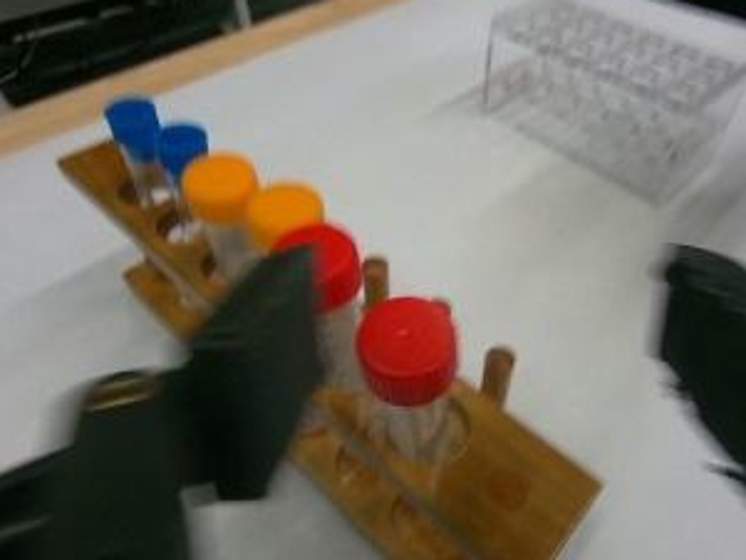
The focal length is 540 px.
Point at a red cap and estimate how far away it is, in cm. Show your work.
Position in the image: (407, 333)
Opposite edges: (407, 298), (407, 405)
Size in the image = 405 - 298 = 107 px
Real size ≈ 2.2 cm
Depth = focal length * real size / size in the image = 540 * 2.2 / 107 = 11.1 cm
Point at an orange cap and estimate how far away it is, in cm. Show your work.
Position in the image: (219, 179)
Opposite edges: (184, 189), (256, 189)
Size in the image = 256 - 184 = 72 px
Real size ≈ 2.0 cm
Depth = focal length * real size / size in the image = 540 * 2.0 / 72 = 15.0 cm
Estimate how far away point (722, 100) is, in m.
0.322
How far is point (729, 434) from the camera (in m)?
0.076
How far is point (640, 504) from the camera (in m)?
0.216
